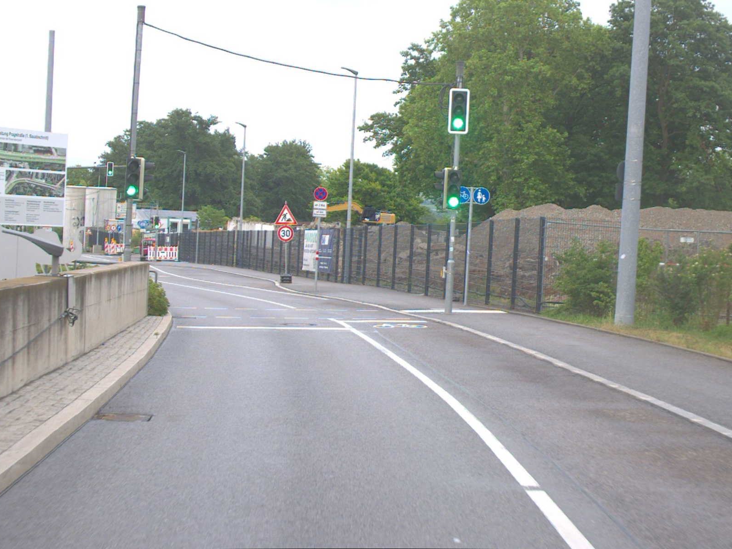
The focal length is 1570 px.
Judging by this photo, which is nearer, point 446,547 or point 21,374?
point 446,547

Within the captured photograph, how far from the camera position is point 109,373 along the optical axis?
16.4 meters

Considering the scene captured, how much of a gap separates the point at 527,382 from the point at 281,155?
133ft

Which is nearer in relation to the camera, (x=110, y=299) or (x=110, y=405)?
(x=110, y=405)

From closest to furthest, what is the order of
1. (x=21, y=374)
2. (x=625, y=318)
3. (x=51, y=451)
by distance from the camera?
1. (x=51, y=451)
2. (x=21, y=374)
3. (x=625, y=318)

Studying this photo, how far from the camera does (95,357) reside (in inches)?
711

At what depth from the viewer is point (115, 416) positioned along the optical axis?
13525 mm

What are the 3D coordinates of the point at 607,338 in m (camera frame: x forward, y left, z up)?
(25.18, -3.88, -1.01)

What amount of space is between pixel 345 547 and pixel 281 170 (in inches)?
1971

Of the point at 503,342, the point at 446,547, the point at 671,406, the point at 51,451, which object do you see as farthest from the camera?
the point at 503,342

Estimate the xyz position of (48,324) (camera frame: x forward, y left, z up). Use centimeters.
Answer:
(1498, 304, -47)

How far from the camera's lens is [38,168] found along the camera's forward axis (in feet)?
162

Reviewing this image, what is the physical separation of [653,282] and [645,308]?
176 centimetres

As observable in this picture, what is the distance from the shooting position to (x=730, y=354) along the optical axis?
21463 mm

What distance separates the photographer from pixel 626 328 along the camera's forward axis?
27229 millimetres

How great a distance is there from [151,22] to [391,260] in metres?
21.1

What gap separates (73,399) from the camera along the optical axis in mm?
13568

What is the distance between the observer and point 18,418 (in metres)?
11.9

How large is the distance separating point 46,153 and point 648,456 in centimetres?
4052

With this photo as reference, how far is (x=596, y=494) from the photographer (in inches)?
387

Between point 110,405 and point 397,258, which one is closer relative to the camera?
point 110,405

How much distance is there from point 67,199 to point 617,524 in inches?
1710

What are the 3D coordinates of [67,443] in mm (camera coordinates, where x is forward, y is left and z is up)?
(11336, 2162, -1216)
